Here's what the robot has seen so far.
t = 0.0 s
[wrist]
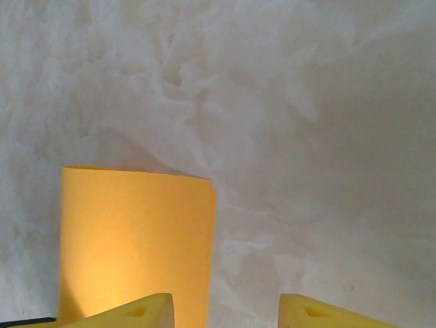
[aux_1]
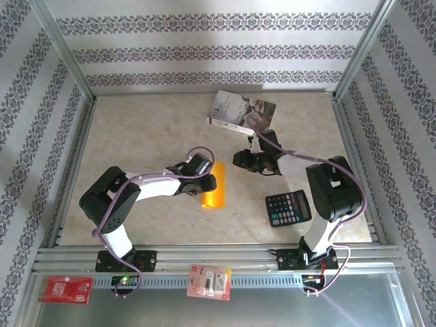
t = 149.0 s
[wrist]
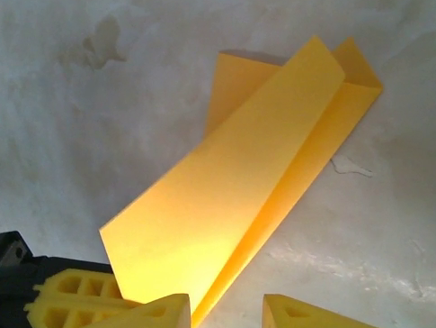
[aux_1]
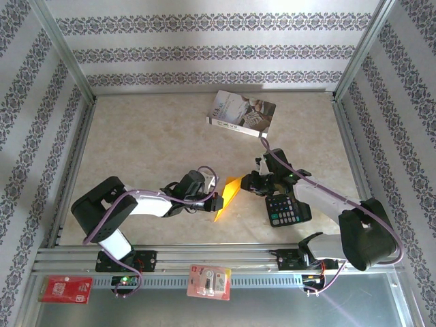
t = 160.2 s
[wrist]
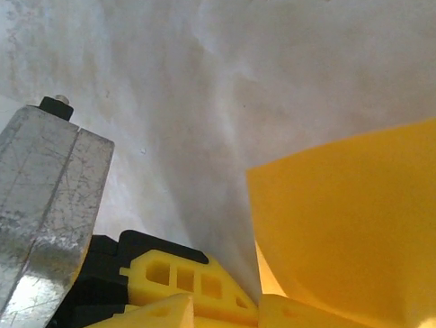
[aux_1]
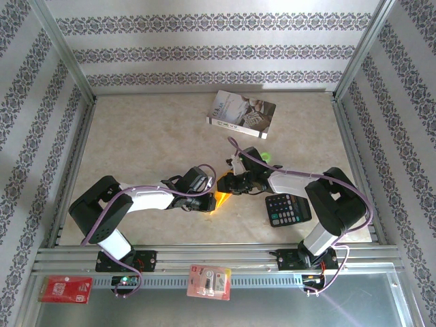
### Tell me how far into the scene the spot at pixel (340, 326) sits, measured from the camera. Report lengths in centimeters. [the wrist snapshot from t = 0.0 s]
6.9

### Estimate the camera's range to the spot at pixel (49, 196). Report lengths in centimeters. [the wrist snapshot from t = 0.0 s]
25.8

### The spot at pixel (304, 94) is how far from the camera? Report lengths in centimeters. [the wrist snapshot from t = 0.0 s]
12.0

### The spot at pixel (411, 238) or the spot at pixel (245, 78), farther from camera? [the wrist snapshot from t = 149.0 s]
spot at pixel (245, 78)

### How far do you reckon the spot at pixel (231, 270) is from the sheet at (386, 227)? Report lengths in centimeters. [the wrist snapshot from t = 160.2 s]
7.9

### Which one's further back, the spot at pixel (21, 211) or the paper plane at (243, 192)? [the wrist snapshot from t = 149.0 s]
spot at pixel (21, 211)

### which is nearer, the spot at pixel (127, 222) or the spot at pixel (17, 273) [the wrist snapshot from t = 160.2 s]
spot at pixel (17, 273)

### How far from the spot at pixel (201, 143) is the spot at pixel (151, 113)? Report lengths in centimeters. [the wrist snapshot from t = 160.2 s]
4.7

